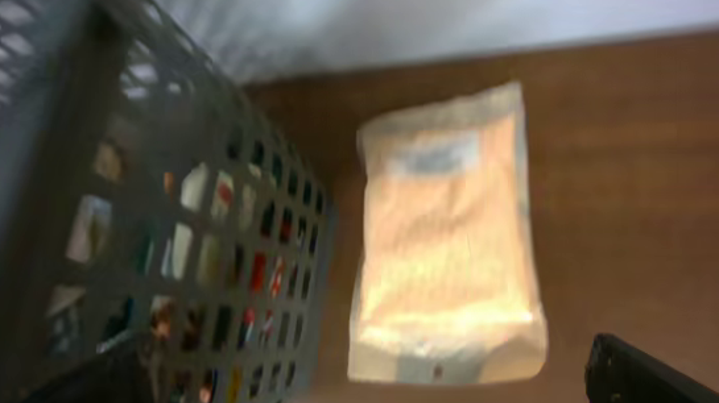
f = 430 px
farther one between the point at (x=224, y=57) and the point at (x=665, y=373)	The point at (x=224, y=57).
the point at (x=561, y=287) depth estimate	0.30m.
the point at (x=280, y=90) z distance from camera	0.48m.
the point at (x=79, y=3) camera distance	0.17m.
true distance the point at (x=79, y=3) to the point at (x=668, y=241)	0.35m.
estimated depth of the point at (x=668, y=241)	0.28m.
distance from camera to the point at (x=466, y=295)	0.32m.
